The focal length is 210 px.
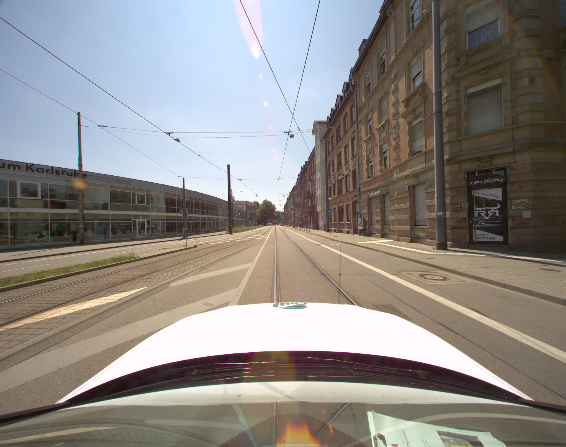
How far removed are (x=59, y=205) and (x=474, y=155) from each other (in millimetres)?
33445

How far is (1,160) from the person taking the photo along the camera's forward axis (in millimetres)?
17083

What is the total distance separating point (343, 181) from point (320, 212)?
570 inches

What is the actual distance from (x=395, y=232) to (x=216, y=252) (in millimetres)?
11622

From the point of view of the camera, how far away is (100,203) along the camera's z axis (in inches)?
892

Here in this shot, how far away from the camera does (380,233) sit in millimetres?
16383

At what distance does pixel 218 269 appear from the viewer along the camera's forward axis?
23.6ft

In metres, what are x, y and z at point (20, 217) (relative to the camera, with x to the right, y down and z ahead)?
(-23.42, -0.42, 18.59)

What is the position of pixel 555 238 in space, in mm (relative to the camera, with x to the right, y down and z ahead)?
(10318, 634, 8131)

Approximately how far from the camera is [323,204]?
113 ft

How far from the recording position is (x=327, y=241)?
17.4 m

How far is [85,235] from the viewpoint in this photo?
22.0 m

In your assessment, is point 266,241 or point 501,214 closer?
point 501,214

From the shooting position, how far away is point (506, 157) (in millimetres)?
8496

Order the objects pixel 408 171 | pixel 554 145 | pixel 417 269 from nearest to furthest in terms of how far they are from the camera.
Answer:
pixel 417 269
pixel 554 145
pixel 408 171

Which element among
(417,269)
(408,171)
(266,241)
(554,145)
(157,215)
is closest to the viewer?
(417,269)

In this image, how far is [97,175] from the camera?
2211 cm

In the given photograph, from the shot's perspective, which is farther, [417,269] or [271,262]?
[271,262]

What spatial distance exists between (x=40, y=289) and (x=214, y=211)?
38839 millimetres

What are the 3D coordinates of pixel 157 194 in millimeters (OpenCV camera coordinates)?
(-17777, -3817, 29199)

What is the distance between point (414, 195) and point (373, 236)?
5377 mm

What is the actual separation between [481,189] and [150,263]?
47.1 feet

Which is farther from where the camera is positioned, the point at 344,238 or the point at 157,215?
the point at 157,215
